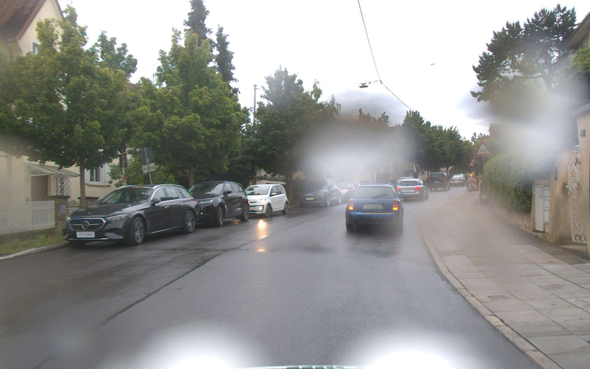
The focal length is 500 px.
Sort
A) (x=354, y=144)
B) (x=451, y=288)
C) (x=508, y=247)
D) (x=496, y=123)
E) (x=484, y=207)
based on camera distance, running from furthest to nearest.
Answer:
(x=354, y=144) > (x=496, y=123) > (x=484, y=207) > (x=508, y=247) > (x=451, y=288)

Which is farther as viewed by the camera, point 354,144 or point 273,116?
point 354,144

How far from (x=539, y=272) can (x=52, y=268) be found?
27.9 feet

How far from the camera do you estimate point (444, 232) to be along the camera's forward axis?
45.2 ft

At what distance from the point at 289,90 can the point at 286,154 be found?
14.6ft

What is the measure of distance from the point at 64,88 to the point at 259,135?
61.6 feet

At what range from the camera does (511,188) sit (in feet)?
43.3

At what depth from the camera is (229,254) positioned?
34.3 feet

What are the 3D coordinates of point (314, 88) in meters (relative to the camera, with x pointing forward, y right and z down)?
(49.08, 1.42, -8.77)

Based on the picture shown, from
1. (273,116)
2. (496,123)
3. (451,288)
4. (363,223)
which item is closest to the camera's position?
(451,288)

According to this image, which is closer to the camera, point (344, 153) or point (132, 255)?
point (132, 255)

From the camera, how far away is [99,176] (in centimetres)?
2578

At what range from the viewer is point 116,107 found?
15407mm

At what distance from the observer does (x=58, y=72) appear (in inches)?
562

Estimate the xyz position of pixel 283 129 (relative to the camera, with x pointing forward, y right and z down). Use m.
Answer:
(31.65, -1.06, -3.15)

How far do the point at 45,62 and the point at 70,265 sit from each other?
7.63 meters

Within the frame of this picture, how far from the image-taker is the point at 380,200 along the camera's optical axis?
14044 mm

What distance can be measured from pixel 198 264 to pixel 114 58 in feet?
35.3

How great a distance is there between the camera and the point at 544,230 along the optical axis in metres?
11.6

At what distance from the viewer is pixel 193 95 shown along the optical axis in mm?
21051

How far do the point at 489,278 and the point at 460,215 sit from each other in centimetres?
1079

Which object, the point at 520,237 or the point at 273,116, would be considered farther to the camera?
the point at 273,116

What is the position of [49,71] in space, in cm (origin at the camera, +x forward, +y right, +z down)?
(1402, -709, -296)
